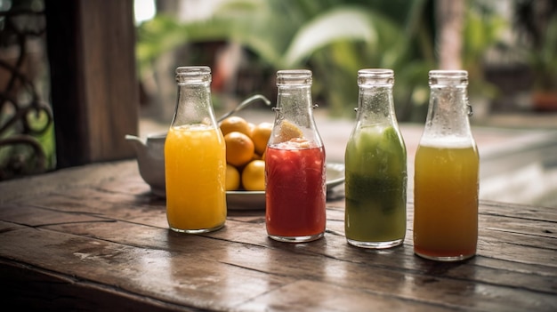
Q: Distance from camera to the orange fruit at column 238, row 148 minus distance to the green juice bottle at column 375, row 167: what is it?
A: 0.201 meters
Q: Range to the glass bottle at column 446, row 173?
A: 1.028 meters
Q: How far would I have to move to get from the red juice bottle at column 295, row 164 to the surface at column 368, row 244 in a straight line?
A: 0.116 meters
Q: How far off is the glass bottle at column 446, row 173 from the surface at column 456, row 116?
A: 0.059 meters
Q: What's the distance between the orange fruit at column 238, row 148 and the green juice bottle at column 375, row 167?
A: 0.252 meters
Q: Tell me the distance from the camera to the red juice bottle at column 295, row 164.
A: 1.104 meters
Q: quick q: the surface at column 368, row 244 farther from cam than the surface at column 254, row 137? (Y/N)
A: N
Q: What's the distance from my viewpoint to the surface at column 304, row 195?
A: 1.107 meters
